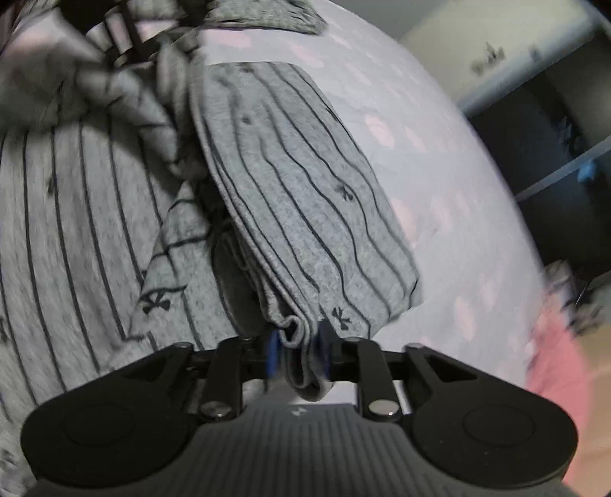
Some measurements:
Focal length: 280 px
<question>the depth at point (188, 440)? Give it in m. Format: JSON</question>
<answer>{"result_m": 0.043}</answer>
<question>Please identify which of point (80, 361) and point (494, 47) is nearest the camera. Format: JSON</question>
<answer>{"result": "point (80, 361)"}</answer>
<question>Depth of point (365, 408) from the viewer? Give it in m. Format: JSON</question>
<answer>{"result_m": 0.056}</answer>
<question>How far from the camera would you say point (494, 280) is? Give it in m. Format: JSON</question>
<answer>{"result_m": 0.470}</answer>
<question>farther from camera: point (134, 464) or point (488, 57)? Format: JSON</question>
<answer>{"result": "point (488, 57)"}</answer>
